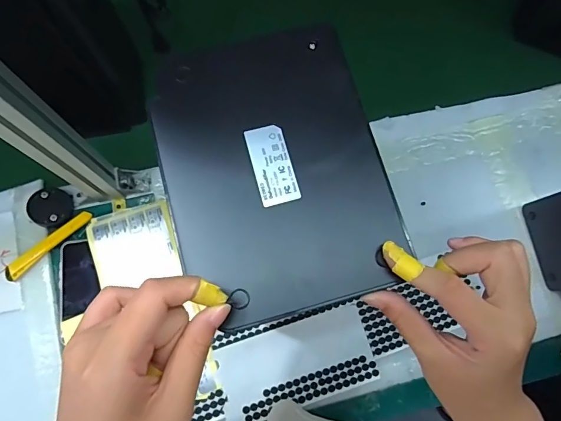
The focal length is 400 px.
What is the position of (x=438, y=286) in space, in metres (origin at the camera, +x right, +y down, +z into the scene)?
(0.090, 0.044, 0.230)

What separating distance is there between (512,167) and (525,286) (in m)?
0.48

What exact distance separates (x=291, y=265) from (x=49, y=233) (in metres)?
0.49

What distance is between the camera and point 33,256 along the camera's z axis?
58.2cm

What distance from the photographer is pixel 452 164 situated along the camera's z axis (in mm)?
635

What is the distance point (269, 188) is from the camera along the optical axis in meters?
0.26

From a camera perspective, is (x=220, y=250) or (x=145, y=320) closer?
(x=145, y=320)

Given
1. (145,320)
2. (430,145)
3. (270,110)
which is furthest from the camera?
(430,145)

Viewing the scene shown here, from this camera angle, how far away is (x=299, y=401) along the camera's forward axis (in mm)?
548

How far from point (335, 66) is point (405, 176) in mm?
385

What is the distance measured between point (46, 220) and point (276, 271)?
0.48 metres

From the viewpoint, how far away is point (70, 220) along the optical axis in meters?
0.61

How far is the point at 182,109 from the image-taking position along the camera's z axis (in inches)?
10.59

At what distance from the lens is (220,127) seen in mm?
270

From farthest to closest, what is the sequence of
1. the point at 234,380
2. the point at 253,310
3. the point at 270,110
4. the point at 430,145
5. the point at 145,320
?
1. the point at 430,145
2. the point at 234,380
3. the point at 270,110
4. the point at 253,310
5. the point at 145,320

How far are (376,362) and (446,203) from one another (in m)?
0.26

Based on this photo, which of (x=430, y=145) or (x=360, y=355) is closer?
(x=360, y=355)

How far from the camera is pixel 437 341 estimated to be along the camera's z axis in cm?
24.4

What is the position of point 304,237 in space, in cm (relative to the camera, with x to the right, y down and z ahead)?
(1.5, 1.7, 25.4)

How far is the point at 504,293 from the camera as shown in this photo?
0.743 feet

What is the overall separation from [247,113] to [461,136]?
490mm

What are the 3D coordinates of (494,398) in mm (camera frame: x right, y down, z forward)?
(131, 115, 247)

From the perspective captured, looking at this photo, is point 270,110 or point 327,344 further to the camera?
point 327,344
